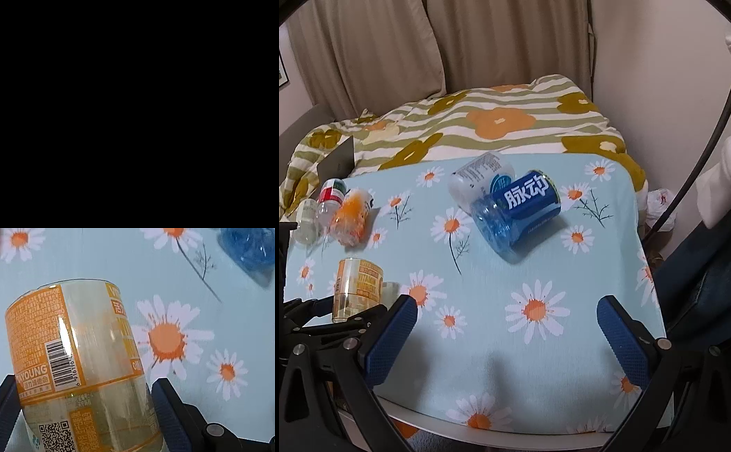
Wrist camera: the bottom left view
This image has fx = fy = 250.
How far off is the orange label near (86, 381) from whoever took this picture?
roughly 84 millimetres
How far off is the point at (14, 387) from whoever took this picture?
roughly 92 millimetres
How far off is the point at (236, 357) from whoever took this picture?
roughly 176 millimetres
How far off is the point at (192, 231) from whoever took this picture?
roughly 202 millimetres
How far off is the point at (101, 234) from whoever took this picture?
roughly 177 millimetres
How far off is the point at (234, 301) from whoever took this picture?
roughly 190 millimetres
